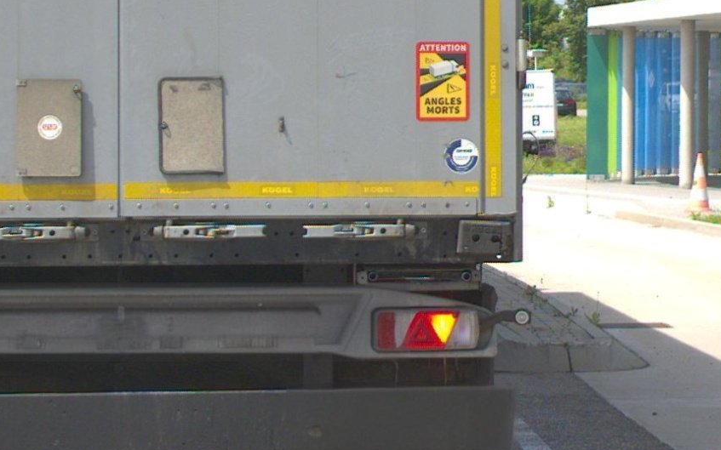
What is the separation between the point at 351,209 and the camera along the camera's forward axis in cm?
899

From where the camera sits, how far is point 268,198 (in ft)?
29.4

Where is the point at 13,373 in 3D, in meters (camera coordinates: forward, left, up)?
(9.67, 1.14, -0.49)

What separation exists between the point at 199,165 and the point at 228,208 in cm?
21

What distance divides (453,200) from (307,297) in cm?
257

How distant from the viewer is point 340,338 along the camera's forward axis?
926 cm

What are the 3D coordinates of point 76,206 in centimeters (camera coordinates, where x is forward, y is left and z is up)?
(894, 87, 6)

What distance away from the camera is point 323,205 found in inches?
353

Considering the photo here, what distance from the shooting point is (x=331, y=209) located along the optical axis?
29.5ft

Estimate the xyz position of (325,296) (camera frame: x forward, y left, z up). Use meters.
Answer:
(11.30, 0.14, -0.28)

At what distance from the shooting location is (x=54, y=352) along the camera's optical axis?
9.15 meters

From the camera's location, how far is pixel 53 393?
32.5 ft

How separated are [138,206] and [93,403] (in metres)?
1.47

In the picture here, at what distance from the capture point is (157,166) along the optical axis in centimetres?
920

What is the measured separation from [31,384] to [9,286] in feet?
5.47

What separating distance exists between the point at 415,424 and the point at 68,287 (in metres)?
3.59

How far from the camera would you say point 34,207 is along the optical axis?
29.3 feet
